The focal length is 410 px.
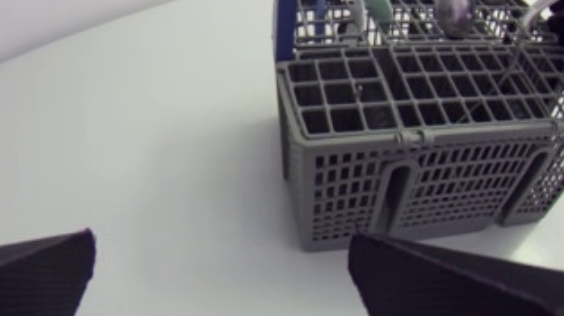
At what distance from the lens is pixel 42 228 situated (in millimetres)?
298

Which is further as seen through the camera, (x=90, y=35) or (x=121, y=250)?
(x=90, y=35)

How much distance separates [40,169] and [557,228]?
0.471 metres

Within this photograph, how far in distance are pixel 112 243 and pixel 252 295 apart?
11.7 centimetres

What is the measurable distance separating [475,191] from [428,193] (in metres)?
0.034

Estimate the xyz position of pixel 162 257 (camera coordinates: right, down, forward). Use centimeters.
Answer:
(-8.6, 7.4, 28.4)

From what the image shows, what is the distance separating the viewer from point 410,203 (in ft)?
0.804

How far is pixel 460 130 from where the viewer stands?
0.648 ft

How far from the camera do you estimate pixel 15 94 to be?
419 millimetres

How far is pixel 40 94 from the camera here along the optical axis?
41.5cm

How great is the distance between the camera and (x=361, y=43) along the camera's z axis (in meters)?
0.243

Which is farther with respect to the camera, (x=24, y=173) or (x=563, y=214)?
(x=24, y=173)

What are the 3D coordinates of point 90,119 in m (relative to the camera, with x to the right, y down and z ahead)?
(-0.194, -0.040, 0.382)

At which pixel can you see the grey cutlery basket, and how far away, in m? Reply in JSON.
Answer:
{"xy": [437, 128], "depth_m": 0.200}

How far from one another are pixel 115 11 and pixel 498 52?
0.491 m

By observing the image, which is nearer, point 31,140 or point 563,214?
point 563,214

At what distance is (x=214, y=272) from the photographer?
27.7cm

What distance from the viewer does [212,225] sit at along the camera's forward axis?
0.988ft
